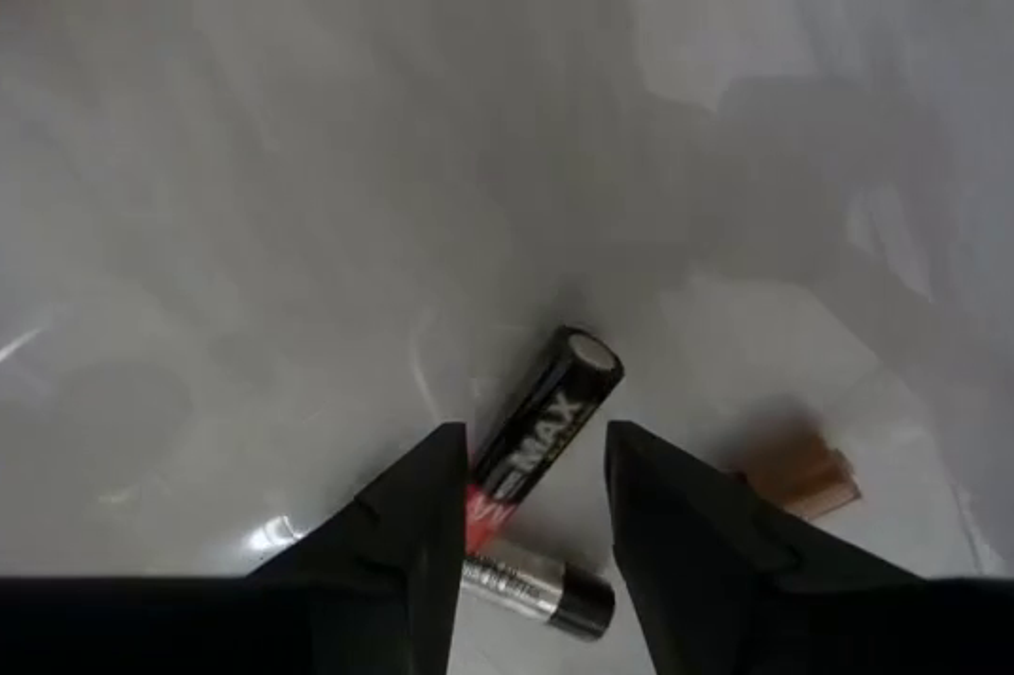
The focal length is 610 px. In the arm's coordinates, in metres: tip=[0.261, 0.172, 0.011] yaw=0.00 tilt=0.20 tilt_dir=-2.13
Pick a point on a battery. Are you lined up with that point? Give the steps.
Battery: at (577, 371)
Going straight down, the gripper lands at: (537, 420)
Gap right in the image ≈ 0.007 m
Gap up in the image ≈ 0.011 m
Image right, in the arm's axes = (cos(yaw), sin(yaw)) = (cos(0.00), sin(0.00)) = (1.000, 0.000)
Image up, in the arm's axes = (-sin(yaw), cos(yaw)) = (0.000, 1.000)
Move = gap right * image right + gap up * image up = 0.007 * (1.000, 0.000) + 0.011 * (0.000, 1.000) = (0.007, 0.011) m
New position = tip + move = (0.261, 0.172) + (0.007, 0.011) = (0.268, 0.183) m
Length of the move = sqrt(0.007^2 + 0.011^2) = 0.013 m
Lined up (within 0.02 m)? 0.013 < 0.02, so yes
